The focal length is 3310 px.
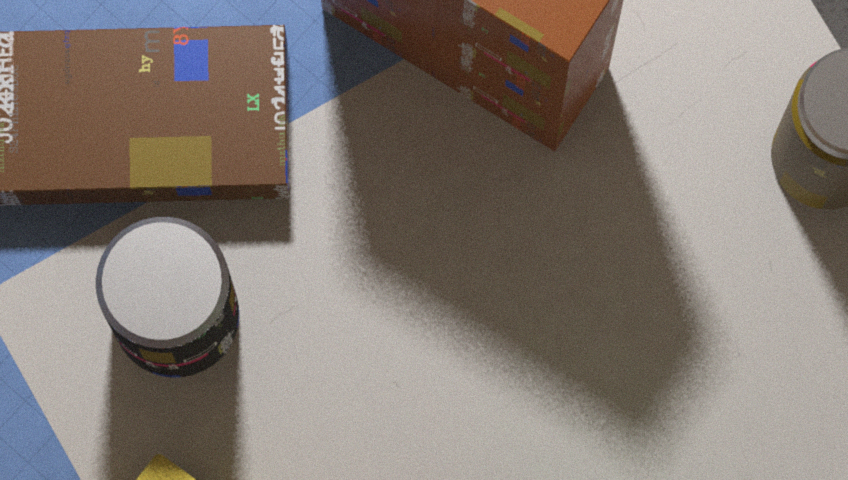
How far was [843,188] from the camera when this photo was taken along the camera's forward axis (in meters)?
1.882

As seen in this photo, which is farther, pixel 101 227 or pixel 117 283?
pixel 101 227

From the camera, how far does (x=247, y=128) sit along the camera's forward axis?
1916 millimetres

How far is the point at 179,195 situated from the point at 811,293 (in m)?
0.374

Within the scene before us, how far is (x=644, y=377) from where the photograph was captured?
1.925 meters

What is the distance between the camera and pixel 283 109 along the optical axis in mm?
1918

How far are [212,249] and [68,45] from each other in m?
0.179

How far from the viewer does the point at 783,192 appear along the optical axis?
194.7cm

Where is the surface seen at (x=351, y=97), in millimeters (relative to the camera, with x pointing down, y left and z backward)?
(-84, 43, -1958)

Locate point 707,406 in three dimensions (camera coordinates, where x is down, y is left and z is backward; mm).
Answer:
(97, -165, -1921)

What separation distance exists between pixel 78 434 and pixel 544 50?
37.7 centimetres

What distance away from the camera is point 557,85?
1.805 m

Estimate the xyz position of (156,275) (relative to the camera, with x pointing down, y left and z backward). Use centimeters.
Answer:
(2.0, 14.8, -182.5)

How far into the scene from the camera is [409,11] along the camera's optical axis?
1.850m

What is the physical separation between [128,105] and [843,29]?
45.59 inches

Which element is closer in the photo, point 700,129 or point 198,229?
point 198,229

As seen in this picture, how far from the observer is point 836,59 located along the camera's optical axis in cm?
182.0

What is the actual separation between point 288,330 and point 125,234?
0.144m

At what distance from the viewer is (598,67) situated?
1.902 metres

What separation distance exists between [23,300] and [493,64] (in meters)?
0.316

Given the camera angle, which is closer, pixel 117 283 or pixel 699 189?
pixel 117 283
